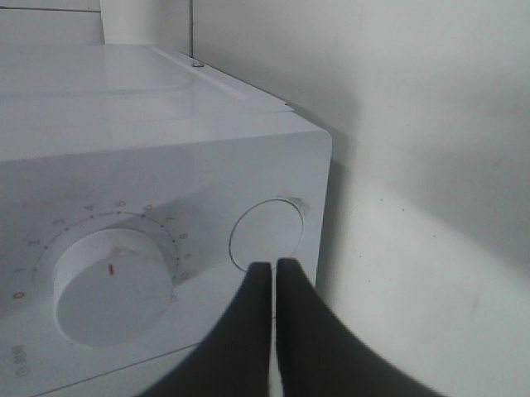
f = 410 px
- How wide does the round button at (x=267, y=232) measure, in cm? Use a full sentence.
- The span of the round button at (x=267, y=232) from edge to edge is 3.4 cm.
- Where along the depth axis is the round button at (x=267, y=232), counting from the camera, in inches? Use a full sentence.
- The round button at (x=267, y=232) lies at roughly 6.6 in from the camera.
